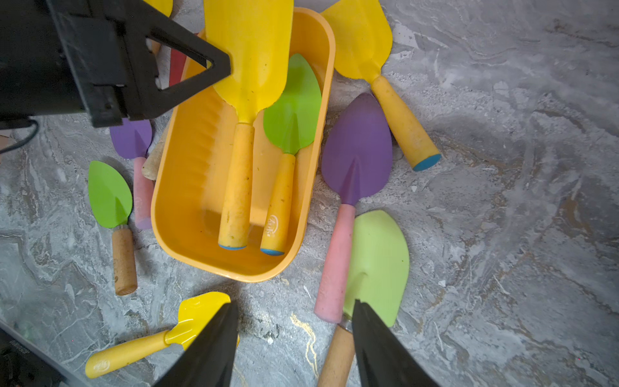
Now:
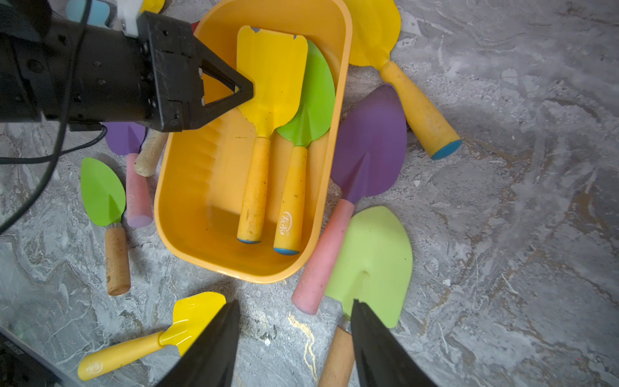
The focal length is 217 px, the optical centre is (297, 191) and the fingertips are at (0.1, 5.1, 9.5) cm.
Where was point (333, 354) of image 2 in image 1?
[332, 351]
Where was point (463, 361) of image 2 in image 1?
[458, 358]
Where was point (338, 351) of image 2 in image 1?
[338, 348]
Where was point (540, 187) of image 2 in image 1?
[530, 193]
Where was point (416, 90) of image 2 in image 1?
[402, 105]
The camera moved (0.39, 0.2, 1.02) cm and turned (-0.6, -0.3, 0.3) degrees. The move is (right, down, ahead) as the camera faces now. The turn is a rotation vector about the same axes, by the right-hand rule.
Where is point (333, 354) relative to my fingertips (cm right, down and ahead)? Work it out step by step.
In image 1: (332, 351)
Lens distortion: small
With the camera's turn undone = (332, 351) rotated by (0.6, 0.3, -0.3) degrees = (334, 347)
Disparity in y = 347 − 354 = -7 px, too small to triangulate
Depth ≈ 19.5 cm
Right of the camera ≈ 3.3 cm
Down from the camera ≈ 13.8 cm
From the fingertips = (right, down, depth) − fingertips = (3.3, 13.8, 19.5) − (0.1, 5.1, 9.5) = (3.2, 8.7, 10.0) cm
Between the fingers? no
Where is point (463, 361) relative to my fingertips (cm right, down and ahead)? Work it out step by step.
In image 1: (458, 358)
Lens distortion: small
With the camera's turn undone = (458, 358) rotated by (0.6, 0.3, -0.3) degrees = (459, 354)
Disparity in y = 354 − 361 = -7 px, too small to triangulate
Depth ≈ 18.5 cm
Right of the camera ≈ 14.3 cm
Down from the camera ≈ 13.6 cm
From the fingertips = (right, down, depth) − fingertips = (14.3, 13.6, 18.5) − (0.1, 5.1, 9.5) = (14.2, 8.5, 9.0) cm
Between the fingers? no
